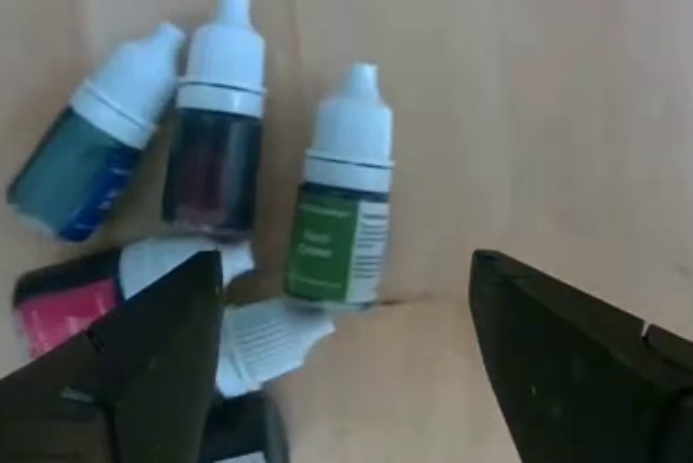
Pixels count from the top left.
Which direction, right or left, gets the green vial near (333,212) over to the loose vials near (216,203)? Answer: Left
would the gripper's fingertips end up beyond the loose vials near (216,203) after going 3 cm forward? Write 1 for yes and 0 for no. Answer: 1
